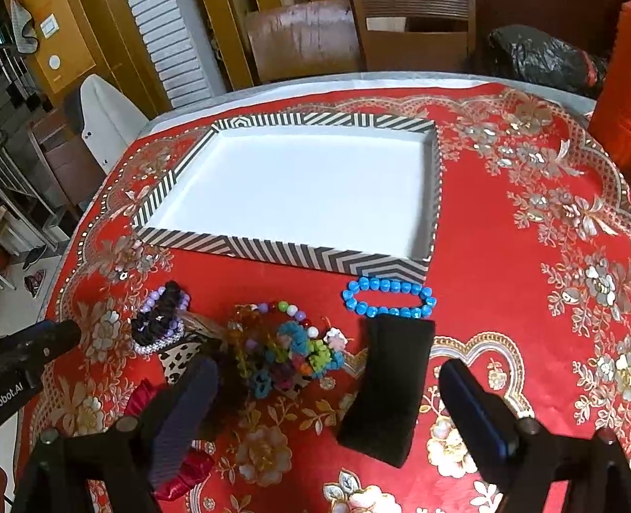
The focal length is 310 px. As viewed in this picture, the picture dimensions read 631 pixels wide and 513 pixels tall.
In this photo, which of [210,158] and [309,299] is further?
[210,158]

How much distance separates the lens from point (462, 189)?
1.039 ft

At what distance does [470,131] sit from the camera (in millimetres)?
382

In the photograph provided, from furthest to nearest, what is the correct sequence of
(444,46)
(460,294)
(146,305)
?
(444,46) → (146,305) → (460,294)

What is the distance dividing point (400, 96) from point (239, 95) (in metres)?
0.33

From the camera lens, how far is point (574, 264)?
236mm

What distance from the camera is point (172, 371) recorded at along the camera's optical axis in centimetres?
23.7

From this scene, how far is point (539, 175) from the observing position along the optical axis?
31.5 cm

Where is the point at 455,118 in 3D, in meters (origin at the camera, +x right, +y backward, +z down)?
(0.216, -0.408, -0.220)

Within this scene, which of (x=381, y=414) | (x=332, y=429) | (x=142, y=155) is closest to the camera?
(x=381, y=414)

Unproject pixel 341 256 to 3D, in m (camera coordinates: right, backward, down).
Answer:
(0.021, -0.246, 0.000)

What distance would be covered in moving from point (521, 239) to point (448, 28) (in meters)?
0.91

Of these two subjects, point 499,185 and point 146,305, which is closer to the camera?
point 146,305

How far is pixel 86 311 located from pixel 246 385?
257mm

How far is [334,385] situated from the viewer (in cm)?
22.0

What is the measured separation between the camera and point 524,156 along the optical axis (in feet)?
1.11

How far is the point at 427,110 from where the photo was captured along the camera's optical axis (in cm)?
42.8

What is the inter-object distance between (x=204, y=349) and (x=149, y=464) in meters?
0.19

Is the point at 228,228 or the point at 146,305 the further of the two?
the point at 228,228

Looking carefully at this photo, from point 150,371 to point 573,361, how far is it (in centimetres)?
39.1

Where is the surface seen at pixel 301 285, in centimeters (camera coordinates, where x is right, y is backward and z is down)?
(-1.3, -27.7, 2.6)

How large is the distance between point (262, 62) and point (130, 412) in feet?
3.43

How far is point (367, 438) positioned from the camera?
174 mm
